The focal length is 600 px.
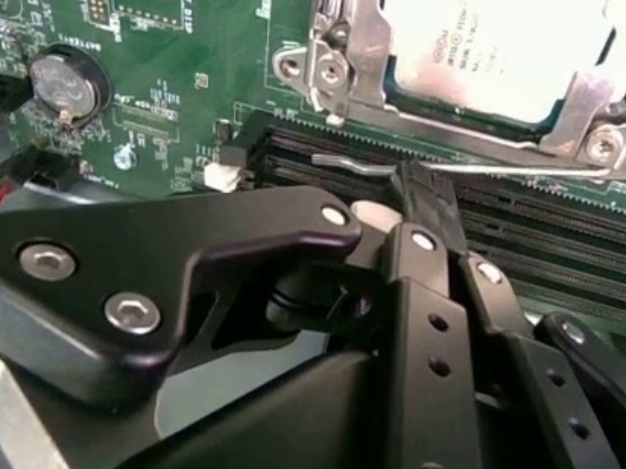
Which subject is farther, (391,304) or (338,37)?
(338,37)

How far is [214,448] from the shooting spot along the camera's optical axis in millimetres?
67

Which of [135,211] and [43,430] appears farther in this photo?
[135,211]

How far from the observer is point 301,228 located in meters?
0.106

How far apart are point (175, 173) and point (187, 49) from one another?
4.5cm

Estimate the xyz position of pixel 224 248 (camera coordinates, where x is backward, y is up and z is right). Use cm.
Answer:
(-9.3, -0.2, -1.3)

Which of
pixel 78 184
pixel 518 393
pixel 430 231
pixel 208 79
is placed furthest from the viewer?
pixel 78 184

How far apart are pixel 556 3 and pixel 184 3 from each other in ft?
0.302

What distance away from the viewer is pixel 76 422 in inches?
2.78

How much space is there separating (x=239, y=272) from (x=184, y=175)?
0.106 m

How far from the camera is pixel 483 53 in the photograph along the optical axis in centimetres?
13.3

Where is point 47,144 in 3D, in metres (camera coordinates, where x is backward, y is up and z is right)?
(-0.208, 0.030, -0.088)

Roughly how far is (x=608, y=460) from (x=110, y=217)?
0.077 m

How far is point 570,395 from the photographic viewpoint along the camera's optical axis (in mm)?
88

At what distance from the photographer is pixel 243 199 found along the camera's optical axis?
106 millimetres

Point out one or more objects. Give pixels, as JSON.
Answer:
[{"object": "thin wire locking lever", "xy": [535, 172]}]

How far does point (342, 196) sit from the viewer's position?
0.584 ft

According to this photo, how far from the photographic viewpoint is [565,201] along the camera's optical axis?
0.523 feet
